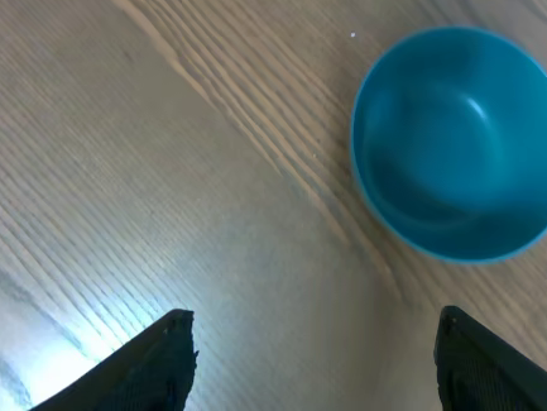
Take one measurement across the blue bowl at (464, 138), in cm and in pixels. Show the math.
True size: about 16.6 cm
Edges: (378, 61), (546, 229)
Size in pixels = sqrt((546 - 378)^2 + (229 - 61)^2) = 238 px
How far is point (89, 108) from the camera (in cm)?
31.3
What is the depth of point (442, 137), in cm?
35.0
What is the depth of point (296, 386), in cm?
30.7
